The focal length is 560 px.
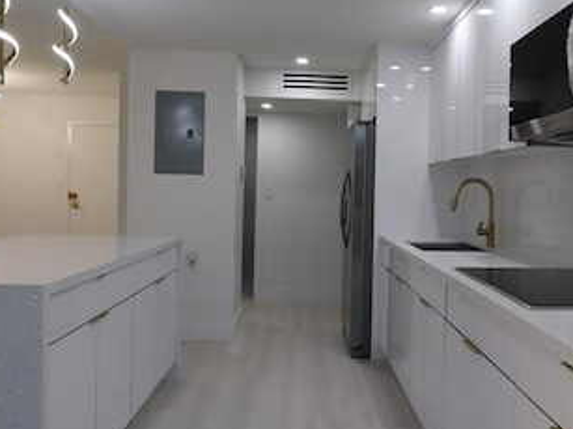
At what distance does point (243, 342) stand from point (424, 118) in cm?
226

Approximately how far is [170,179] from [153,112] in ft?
1.81

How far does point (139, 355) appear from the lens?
110 inches

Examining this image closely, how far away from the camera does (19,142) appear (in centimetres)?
755

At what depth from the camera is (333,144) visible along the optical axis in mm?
6384

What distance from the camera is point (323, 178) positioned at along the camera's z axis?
637 centimetres

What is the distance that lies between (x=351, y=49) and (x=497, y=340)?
10.3 ft

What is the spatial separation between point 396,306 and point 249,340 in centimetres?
160

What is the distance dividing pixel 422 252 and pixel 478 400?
4.23 ft

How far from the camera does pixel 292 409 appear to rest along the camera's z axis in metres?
3.13

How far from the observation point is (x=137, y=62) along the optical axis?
4.65 meters

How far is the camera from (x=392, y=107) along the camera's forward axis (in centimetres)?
400

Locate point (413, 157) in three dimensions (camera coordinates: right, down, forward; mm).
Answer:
(930, -413, 4017)

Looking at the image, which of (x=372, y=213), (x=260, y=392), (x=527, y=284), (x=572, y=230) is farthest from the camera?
(x=372, y=213)

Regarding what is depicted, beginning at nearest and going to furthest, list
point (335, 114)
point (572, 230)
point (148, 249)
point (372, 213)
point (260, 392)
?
point (572, 230), point (148, 249), point (260, 392), point (372, 213), point (335, 114)

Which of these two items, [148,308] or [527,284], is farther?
[148,308]

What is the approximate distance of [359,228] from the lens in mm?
4151

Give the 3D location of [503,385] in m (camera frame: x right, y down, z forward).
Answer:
(0.62, 0.49, 1.56)

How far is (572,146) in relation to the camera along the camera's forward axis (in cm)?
215

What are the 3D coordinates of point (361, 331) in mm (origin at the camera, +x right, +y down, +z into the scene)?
(561, 859, 4118)

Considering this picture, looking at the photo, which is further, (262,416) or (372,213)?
(372,213)

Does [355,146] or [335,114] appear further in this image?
[335,114]

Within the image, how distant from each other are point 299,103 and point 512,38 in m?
3.29
